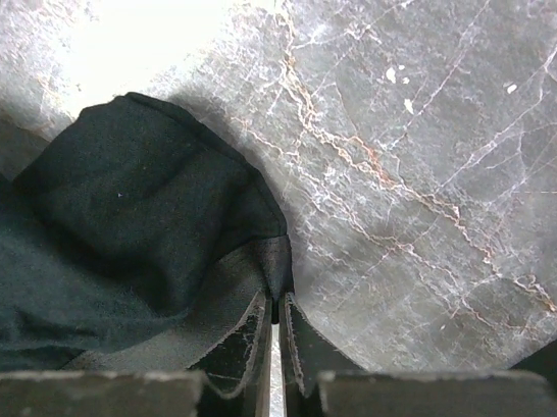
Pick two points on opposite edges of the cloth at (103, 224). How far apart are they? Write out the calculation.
Actual size: about 6.8 cm
Edges: (79, 118), (130, 344)
Apparent size = sqrt((130 - 79)^2 + (344 - 118)^2) = 232 px
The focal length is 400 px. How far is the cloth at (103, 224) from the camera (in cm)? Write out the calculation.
Depth = focal length * actual size / apparent size = 400 * 6.8 / 232 = 11.7 cm
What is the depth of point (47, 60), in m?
0.128
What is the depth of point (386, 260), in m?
0.143
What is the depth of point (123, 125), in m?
0.110
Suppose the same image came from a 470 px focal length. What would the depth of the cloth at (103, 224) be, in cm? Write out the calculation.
Depth = focal length * actual size / apparent size = 470 * 6.8 / 232 = 13.8 cm
